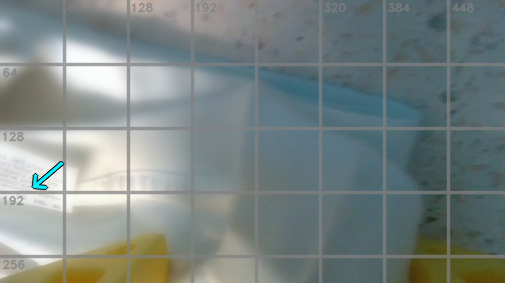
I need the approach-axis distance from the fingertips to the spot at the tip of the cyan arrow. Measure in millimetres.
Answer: About 14 mm.
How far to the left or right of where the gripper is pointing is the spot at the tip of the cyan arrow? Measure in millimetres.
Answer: Left 75 mm.
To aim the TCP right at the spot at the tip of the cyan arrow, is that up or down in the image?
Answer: Up.
